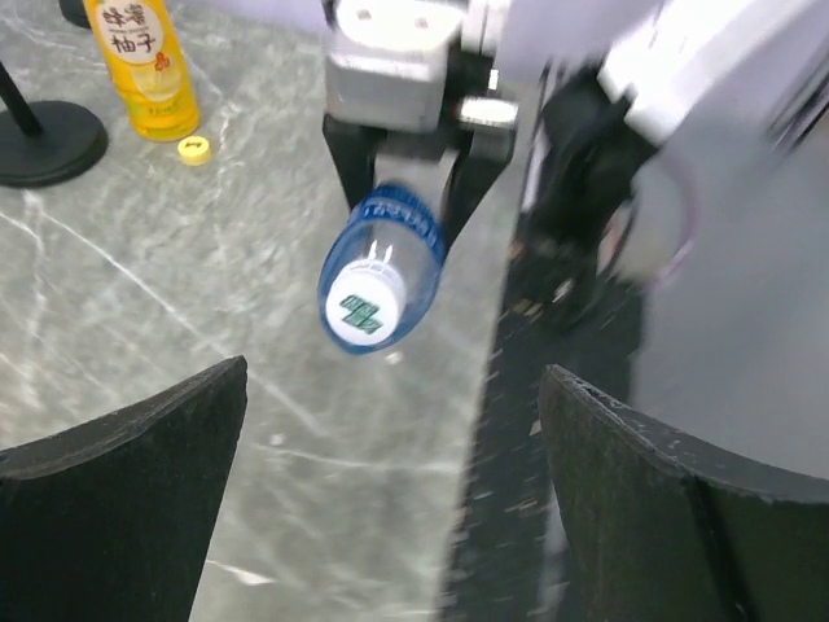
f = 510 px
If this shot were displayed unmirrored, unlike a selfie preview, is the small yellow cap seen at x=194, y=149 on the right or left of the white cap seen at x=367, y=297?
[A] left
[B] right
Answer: [A]
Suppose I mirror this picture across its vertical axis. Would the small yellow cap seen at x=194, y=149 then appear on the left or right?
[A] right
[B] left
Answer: [A]
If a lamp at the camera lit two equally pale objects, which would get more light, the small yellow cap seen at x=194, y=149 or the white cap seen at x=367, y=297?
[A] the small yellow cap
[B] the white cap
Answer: [B]
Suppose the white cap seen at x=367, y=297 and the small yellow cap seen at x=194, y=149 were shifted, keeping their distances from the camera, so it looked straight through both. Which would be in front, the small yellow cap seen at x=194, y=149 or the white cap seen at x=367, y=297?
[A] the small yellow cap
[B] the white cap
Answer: [B]
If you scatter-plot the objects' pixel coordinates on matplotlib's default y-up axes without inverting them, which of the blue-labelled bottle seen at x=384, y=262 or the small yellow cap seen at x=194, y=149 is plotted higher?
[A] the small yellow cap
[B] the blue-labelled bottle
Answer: [B]
